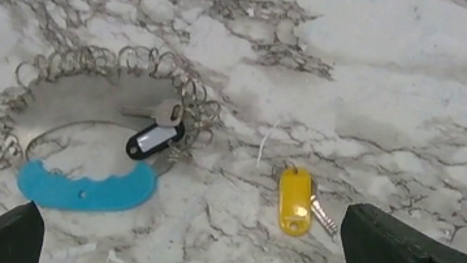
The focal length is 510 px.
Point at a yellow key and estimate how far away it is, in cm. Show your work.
Position in the image: (294, 199)
Opposite edges: (308, 172), (308, 231)
Span in pixels = 231 - 172 = 59 px
Physical span ~ 4.1 cm
Distance = focal length * physical span / span in pixels = 510 * 4.1 / 59 = 35.4 cm
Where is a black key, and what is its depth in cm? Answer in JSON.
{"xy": [152, 138], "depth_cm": 39.7}
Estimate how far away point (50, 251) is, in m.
0.387
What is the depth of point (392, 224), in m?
0.122
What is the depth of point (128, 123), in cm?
41.1
